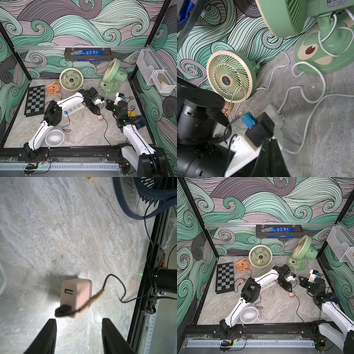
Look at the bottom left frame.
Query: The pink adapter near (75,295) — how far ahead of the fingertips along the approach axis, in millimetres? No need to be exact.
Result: 29mm
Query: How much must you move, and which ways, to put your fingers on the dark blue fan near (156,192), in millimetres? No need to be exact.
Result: 134mm to the right, 118mm up, 145mm forward
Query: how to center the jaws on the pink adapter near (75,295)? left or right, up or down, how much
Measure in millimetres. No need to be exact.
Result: 5mm to the left, 5mm up
